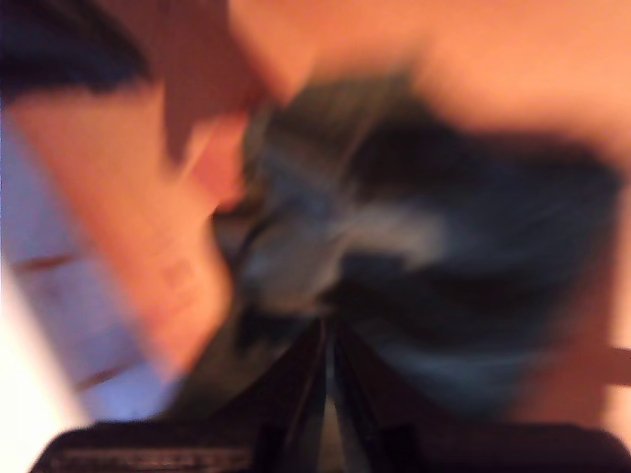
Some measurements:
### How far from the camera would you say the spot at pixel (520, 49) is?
17.7 centimeters.

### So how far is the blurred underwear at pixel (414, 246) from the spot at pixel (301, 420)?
12.1 centimeters.

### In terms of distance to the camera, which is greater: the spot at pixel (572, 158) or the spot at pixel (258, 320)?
The spot at pixel (258, 320).

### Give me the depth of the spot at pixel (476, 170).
18.3 centimeters.

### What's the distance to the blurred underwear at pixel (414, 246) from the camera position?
19.4 centimeters.

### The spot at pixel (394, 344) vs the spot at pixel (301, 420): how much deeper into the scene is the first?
11.1 centimeters.

